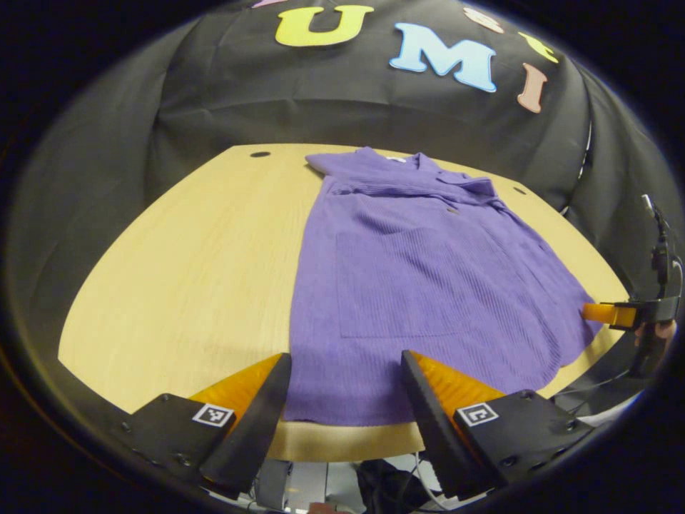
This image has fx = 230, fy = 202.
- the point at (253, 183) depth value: 40.2 cm
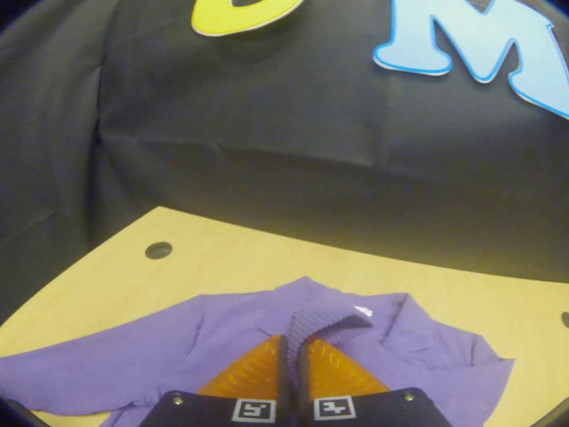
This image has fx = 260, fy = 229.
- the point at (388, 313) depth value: 29.7 cm
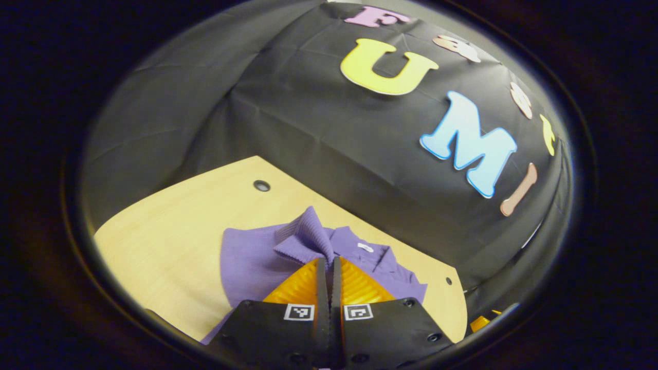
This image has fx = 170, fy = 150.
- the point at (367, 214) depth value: 62.7 cm
